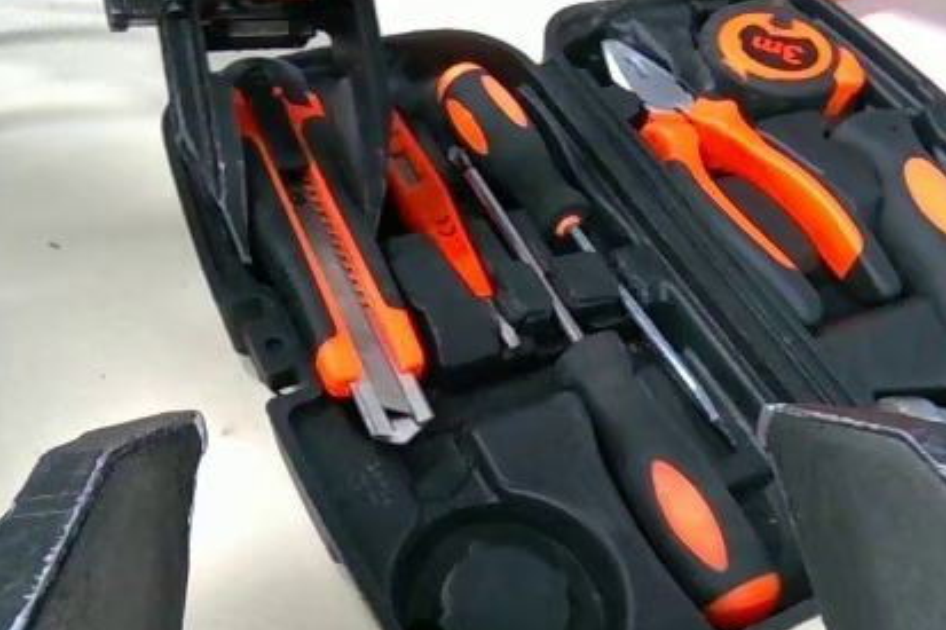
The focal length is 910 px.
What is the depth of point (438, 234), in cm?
27.8
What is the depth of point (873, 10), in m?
0.433
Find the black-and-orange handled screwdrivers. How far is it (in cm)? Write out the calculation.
Position in the image: (665, 468)
Endpoints: (578, 342), (757, 622)
Size in the image = sqrt((757 - 578)**2 + (622 - 342)**2) = 332 px
True size ~ 8.9 cm
Distance from the camera = focal length * true size / size in the image = 910 * 8.9 / 332 = 24.4 cm
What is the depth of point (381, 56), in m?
0.269
